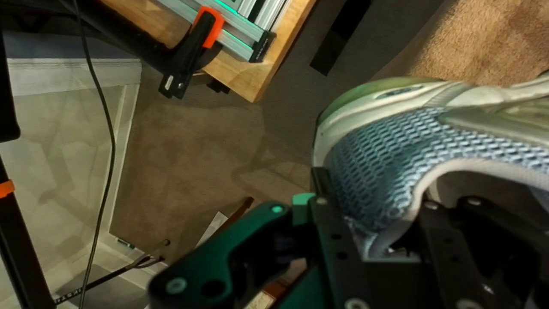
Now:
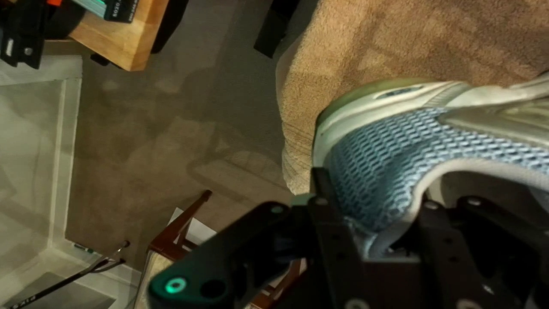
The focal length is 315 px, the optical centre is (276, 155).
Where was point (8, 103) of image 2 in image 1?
[78, 106]
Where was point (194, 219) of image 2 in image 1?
hidden
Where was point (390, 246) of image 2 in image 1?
on the gripper
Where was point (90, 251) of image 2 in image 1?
[132, 247]
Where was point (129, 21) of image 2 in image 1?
[262, 61]
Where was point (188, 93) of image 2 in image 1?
[239, 103]
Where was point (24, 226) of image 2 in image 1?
[77, 219]
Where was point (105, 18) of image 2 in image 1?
[250, 61]
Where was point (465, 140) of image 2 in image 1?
moved
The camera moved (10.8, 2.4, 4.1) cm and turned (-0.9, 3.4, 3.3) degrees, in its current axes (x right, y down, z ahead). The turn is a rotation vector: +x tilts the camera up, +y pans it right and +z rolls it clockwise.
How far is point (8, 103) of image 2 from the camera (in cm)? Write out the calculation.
In image 1: (78, 106)
Lens distortion: small
Corrected for the turn = (78, 106) rotated by (0.9, -3.4, -3.3) degrees = (48, 111)
Parallax in x = 48 - 8 = 40 px
Pixels from centre = 48 - 276 = -228 px
Depth = (focal length * move right - pixels from centre * move ahead) / parallax = (315 * 10.8 - (-228) * 4.1) / 40 = (3402 - (-934.8)) / 40 = 4336.8 / 40 = 108.4 cm
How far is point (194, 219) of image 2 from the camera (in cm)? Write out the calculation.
In image 1: hidden, so can't triangulate
Depth ≈ 143.4 cm
